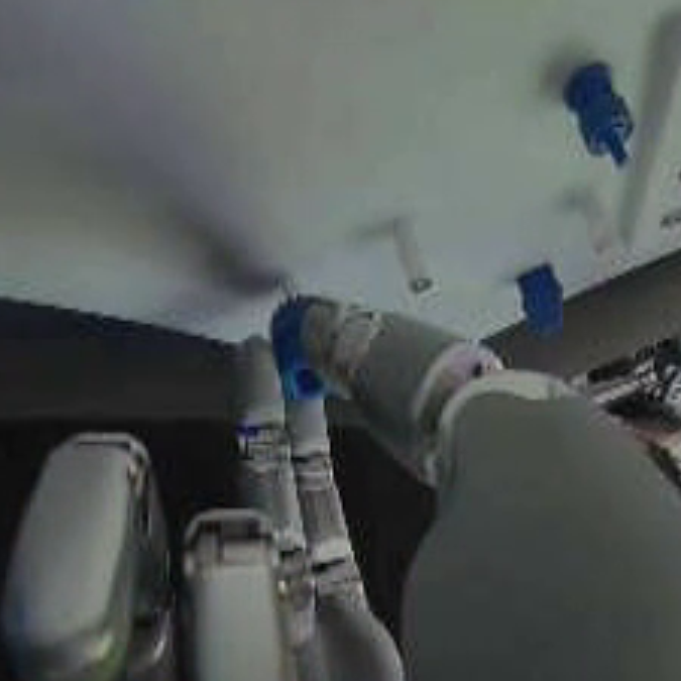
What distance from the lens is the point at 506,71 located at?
9.0 centimetres

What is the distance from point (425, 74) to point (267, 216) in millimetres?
51

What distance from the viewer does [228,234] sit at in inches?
4.54

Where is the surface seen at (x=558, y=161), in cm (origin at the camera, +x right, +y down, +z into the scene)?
(6.9, -5.1, 12.3)

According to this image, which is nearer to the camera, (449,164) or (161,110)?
(161,110)

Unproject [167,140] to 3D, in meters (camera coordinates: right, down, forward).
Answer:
(-0.037, -0.035, 0.084)

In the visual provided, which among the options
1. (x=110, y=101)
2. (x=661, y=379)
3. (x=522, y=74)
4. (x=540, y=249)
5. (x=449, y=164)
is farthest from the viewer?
(x=661, y=379)

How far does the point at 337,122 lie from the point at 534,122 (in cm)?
5.6

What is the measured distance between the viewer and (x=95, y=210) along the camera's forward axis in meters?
0.089

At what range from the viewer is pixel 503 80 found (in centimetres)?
9.3

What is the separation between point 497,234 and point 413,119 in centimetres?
7.3

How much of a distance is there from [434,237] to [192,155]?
0.291ft

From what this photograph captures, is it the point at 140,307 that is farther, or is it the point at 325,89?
the point at 140,307

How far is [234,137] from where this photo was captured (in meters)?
0.090

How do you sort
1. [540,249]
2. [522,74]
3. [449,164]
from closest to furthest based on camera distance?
[522,74] → [449,164] → [540,249]

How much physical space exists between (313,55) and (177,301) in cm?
7.8

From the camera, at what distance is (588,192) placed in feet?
0.462

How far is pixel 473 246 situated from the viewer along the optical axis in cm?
16.1

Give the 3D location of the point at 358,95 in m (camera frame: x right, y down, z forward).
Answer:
(0.003, -0.045, 0.090)

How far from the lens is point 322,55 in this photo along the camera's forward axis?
7.9 centimetres

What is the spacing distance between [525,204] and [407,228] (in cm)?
4.7

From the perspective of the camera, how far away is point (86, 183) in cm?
8.2

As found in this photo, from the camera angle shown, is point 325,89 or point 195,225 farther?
point 195,225
